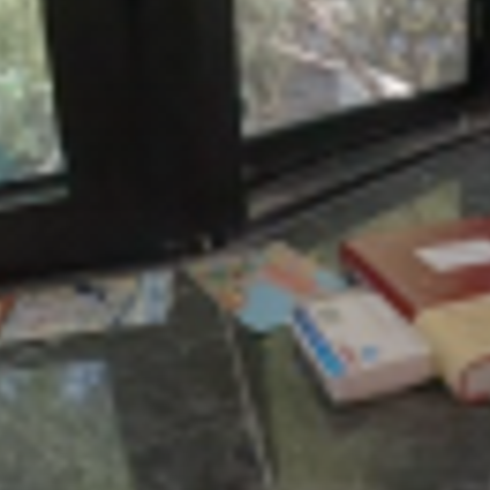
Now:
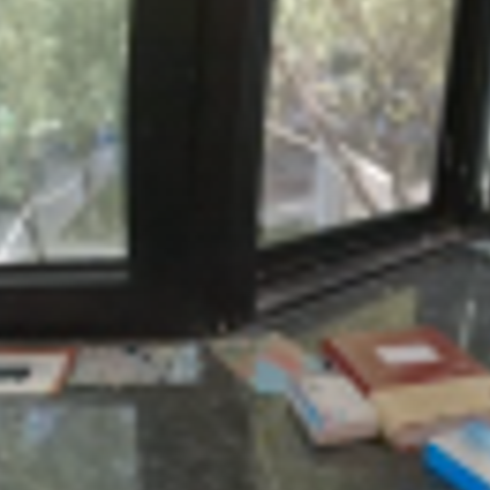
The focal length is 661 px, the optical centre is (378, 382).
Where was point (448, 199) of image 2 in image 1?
[486, 75]
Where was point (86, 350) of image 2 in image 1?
[24, 297]
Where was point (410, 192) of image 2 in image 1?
[440, 69]
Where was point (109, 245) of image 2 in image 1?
[46, 156]
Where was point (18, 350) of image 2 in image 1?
out of view
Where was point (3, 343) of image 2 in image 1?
out of view
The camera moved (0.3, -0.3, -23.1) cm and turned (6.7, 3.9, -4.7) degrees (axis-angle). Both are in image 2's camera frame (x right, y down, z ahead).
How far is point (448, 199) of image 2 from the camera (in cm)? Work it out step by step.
Match in image 1: (486, 75)
Lens distortion: too large to triangulate
Estimated depth ≈ 136.0 cm
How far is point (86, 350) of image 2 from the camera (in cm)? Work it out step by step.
Match in image 1: (24, 297)
Lens distortion: too large to triangulate
Estimated depth ≈ 75.5 cm
